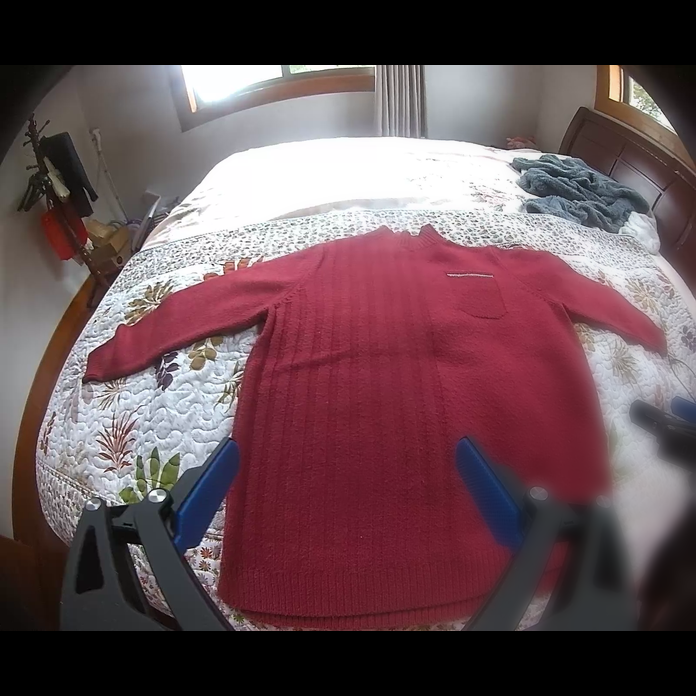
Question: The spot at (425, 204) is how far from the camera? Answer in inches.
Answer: 22.5

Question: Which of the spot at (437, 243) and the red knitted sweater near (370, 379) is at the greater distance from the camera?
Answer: spot at (437, 243)

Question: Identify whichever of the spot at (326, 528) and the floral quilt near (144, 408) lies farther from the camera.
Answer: floral quilt near (144, 408)

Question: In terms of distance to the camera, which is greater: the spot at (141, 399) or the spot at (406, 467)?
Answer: spot at (141, 399)

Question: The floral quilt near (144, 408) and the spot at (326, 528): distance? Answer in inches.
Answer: 11.4

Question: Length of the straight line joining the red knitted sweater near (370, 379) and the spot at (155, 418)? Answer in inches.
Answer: 10.7

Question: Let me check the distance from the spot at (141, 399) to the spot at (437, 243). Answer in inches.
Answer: 22.1

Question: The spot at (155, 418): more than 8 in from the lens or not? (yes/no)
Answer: yes

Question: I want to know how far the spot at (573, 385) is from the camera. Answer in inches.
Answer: 10.3

